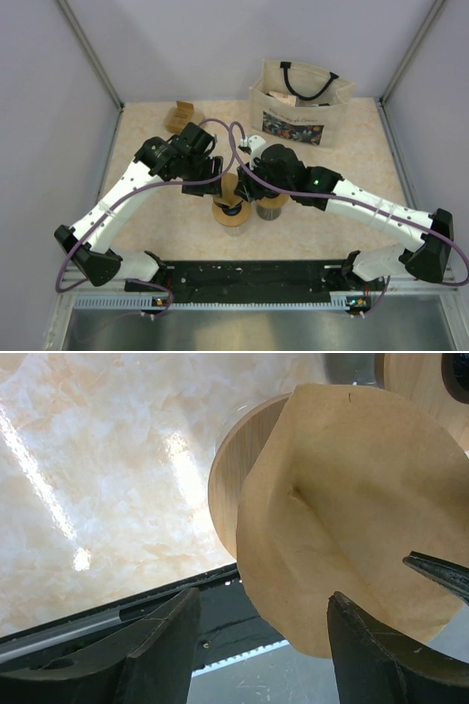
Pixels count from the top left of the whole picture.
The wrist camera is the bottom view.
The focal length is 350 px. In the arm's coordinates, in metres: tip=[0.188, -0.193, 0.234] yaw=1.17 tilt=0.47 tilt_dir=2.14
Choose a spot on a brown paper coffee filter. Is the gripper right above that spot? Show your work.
Brown paper coffee filter: at (363, 519)
Going straight down, the gripper lands at: (259, 596)
Error right in the picture ≈ 0.060 m
Error up in the picture ≈ 0.020 m
Picture right, in the arm's axes = (cos(yaw), sin(yaw)) = (cos(1.17), sin(1.17)) = (0.390, 0.921)
Picture up, in the arm's axes = (-sin(yaw), cos(yaw)) = (-0.921, 0.390)
Move = error right * picture right + error up * picture up = 0.060 * (0.390, 0.921) + 0.020 * (-0.921, 0.390) = (0.005, 0.063) m
Target = tip + move = (0.188, -0.193) + (0.005, 0.063) = (0.193, -0.130) m
Distance to move = sqrt(0.005^2 + 0.063^2) = 0.063 m
Lined up (within 0.02 m)? 0.063 >= 0.02, so no
